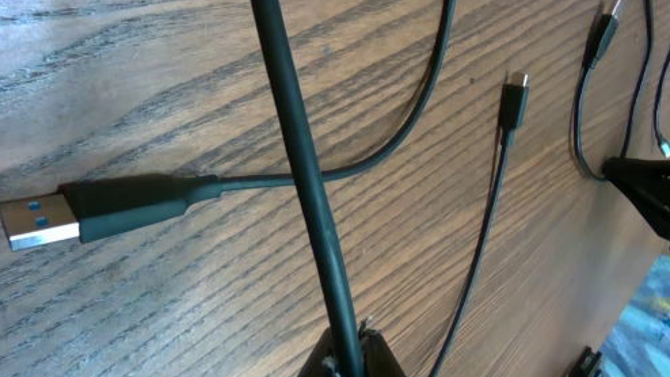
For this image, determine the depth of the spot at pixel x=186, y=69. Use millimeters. It's 122 mm away.
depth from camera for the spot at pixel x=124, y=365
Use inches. 5.2 in, roughly.
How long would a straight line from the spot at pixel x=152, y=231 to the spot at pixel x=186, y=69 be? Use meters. About 0.046 m apart.
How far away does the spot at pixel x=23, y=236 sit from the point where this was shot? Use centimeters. Looks like 10.1 cm.
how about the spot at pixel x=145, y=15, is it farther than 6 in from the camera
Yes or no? No.
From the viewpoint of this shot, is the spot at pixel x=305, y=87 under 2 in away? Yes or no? No.
